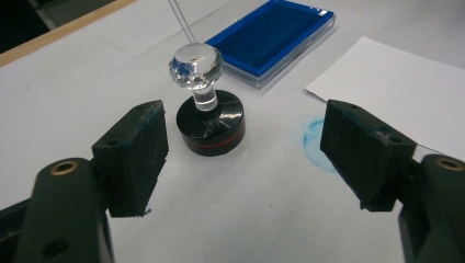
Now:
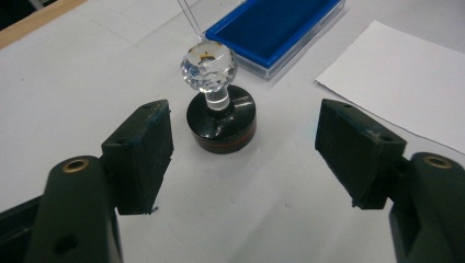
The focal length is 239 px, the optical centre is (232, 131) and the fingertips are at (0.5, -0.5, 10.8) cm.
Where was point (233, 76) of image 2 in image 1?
[218, 74]
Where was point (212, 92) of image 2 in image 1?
[200, 93]
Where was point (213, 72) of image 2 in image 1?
[199, 70]
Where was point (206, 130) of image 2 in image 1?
[195, 132]
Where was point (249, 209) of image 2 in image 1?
[233, 210]
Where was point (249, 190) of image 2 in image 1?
[235, 191]
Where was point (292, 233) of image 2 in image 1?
[276, 235]
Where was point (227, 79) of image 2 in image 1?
[213, 77]
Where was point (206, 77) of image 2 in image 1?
[193, 75]
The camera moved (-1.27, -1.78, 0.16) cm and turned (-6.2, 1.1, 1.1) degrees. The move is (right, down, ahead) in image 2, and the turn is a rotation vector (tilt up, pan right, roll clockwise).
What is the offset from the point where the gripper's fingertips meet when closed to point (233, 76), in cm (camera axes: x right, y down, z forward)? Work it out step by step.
Match in image 1: (218, 74)
Lens distortion: small
Without the rotation = (218, 74) rotated by (6.2, -1.1, -1.1) degrees = (211, 46)
Shift in y = 46 - 76 = -30 px
Pixels from centre = 46 - 131 = -85 px
Depth = (focal length * move down - pixels from centre * move ahead) / shift = (239 * (-1.78) - (-85) * 0.16) / (-30) = (-425.42 - (-13.6)) / (-30) = -411.82 / (-30) = 13.7 cm
Right of the camera = (x - centre x) * depth / focal length = (233 - 232) * 13.7 / 239 = 0.1 cm
Down from the camera = (y - centre y) * depth / focal length = (76 - 131) * 13.7 / 239 = -3.2 cm
Offset = (right, down, depth) - fingertips = (0.1, -3.2, 13.7) - (0.5, -0.5, 10.8) = (-0.4, -2.7, 2.9) cm
Between the fingers? no
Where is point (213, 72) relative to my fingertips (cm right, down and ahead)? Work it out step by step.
Match in image 1: (199, 70)
Lens distortion: small
Without the rotation = (199, 70) rotated by (6.2, -1.1, -1.1) degrees = (192, 42)
Shift in y = 42 - 72 = -30 px
Pixels from centre = 42 - 131 = -89 px
Depth = (focal length * move down - pixels from centre * move ahead) / shift = (239 * (-1.78) - (-89) * 0.16) / (-30) = (-425.42 - (-14.24)) / (-30) = -411.18 / (-30) = 13.7 cm
Right of the camera = (x - centre x) * depth / focal length = (213 - 232) * 13.7 / 239 = -1.1 cm
Down from the camera = (y - centre y) * depth / focal length = (72 - 131) * 13.7 / 239 = -3.4 cm
Offset = (right, down, depth) - fingertips = (-1.1, -3.4, 13.7) - (0.5, -0.5, 10.8) = (-1.6, -2.9, 2.9) cm
Between the fingers? no
